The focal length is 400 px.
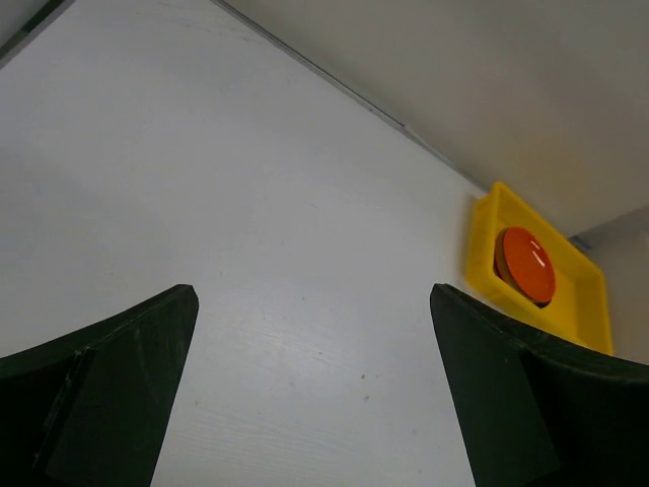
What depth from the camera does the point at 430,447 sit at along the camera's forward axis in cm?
54.2

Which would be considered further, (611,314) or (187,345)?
(611,314)

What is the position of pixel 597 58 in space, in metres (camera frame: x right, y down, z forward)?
(0.431, -0.304, 0.625)

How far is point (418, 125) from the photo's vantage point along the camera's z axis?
2.642 ft

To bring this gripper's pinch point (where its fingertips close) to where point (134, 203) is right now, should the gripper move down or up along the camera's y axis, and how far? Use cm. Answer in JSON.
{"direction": "up", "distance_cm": 6.8}

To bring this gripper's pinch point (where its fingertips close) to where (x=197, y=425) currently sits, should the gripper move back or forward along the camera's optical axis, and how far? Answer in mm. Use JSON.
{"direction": "forward", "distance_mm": 251}

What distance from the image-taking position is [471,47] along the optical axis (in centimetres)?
65.2

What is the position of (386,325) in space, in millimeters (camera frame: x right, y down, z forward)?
(87, 111, 581)

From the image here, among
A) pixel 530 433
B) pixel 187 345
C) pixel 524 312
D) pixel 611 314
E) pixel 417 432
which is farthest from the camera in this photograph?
pixel 611 314

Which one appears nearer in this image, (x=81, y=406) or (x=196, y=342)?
(x=81, y=406)

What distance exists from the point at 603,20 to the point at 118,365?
2.492ft

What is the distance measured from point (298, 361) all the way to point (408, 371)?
178mm

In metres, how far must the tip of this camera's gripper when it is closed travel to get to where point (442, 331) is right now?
0.049

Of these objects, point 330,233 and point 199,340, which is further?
point 330,233

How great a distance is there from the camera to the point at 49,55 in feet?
1.510

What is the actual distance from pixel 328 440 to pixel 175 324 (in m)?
0.396

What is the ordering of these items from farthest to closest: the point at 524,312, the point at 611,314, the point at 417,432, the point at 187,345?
the point at 611,314, the point at 524,312, the point at 417,432, the point at 187,345

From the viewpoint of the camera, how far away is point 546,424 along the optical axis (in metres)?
0.073

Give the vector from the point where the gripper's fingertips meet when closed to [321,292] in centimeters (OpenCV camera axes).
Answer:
(-0.2, 4.3, 39.2)

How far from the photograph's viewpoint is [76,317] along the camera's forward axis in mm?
380

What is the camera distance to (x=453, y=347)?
0.419 ft

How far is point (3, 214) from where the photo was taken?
1.240 ft

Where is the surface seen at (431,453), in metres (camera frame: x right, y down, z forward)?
(0.143, 0.279, 0.540)

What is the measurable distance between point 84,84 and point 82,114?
0.143ft

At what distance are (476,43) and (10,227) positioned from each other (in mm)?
686

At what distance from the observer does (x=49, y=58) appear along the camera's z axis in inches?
18.08

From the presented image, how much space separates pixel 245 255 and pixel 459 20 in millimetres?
496
